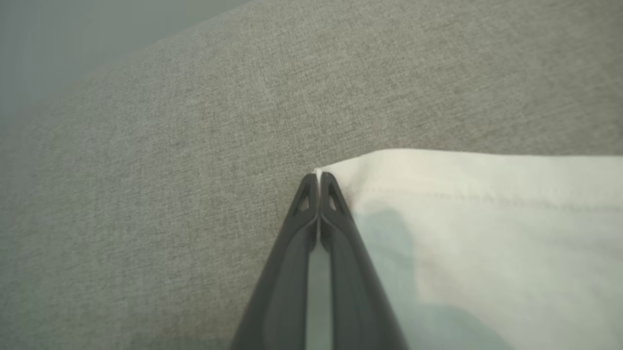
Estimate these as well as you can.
<question>Can you see whether the white sleeve located at (487, 233) or the spot at pixel (280, 45) is farther from the camera?</question>
<answer>The spot at pixel (280, 45)</answer>
<question>At what distance from the camera does the spot at pixel (247, 47) appear? Roughly is fine.</question>
<answer>130 millimeters</answer>
<question>How much distance separates the camera from the spot at pixel (366, 171)? Roughly is fine.</question>
<answer>93 millimeters</answer>
<question>Give me the depth of the spot at pixel (257, 93). Roughly is fine.</question>
<answer>116 millimeters</answer>
<question>Please estimate how far the white sleeve located at (487, 233) lies from the spot at pixel (280, 45). Roughly is fine.</question>
<answer>125 millimeters</answer>
<question>How far from the spot at pixel (257, 93) is the spot at pixel (539, 15)? Roughly is fine.</question>
<answer>137 millimeters</answer>
